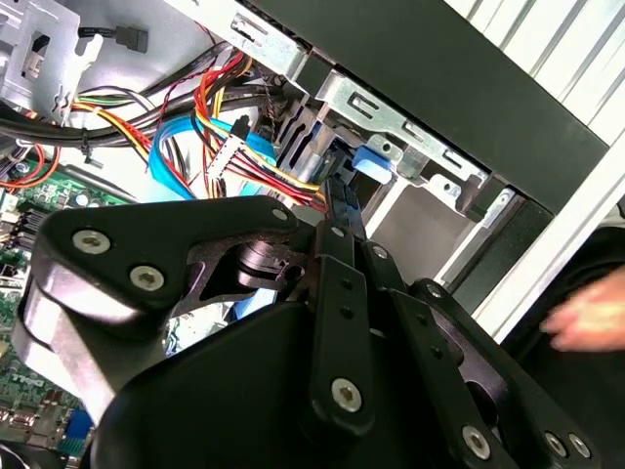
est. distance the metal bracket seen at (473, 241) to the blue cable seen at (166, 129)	0.180 m
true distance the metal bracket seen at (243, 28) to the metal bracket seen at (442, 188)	0.106 m
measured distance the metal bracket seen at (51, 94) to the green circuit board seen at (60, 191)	0.088 m
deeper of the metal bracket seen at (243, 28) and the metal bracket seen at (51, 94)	the metal bracket seen at (51, 94)
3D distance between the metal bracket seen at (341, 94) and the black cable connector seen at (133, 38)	0.193 m
